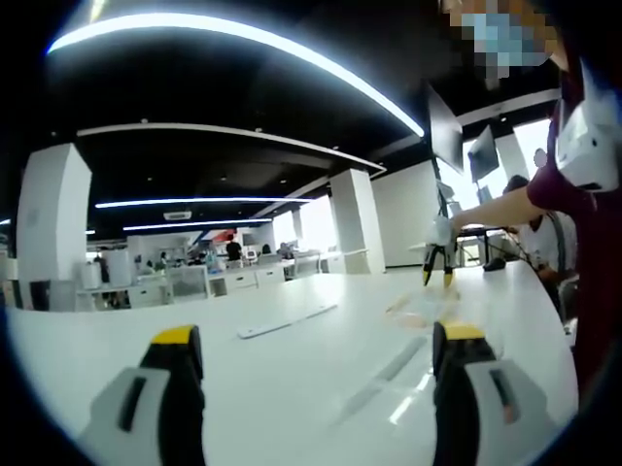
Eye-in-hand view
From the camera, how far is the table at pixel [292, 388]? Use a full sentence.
The estimated depth of the table at pixel [292, 388] from the camera is 21.9 cm.
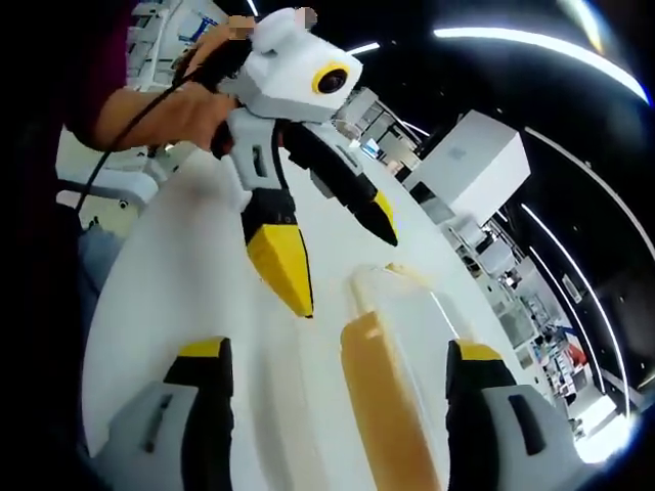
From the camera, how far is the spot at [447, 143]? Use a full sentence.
The estimated depth of the spot at [447, 143] from the camera is 314.1 cm.
